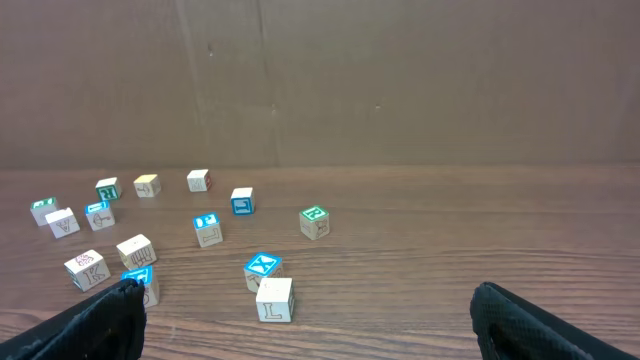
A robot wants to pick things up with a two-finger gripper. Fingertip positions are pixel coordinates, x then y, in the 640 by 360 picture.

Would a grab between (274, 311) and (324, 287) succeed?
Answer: No

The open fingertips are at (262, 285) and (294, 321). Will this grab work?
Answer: No

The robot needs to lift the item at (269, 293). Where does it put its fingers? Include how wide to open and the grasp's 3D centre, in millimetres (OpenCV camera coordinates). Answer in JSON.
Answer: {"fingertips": [[242, 280], [304, 311]], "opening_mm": 84, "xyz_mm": [-47, 119, 331]}

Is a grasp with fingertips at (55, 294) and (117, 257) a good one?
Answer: Yes

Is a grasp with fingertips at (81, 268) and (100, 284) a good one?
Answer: Yes

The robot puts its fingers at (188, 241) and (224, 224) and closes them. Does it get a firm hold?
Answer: Yes

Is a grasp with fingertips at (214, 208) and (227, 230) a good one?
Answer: No

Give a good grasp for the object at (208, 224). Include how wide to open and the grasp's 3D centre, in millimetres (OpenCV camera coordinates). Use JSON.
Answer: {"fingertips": [[189, 241], [228, 229]], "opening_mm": 51, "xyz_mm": [-144, 76, 434]}

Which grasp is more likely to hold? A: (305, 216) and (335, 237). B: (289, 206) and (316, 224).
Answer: A

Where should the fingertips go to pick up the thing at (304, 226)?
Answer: [[293, 230], [336, 226]]

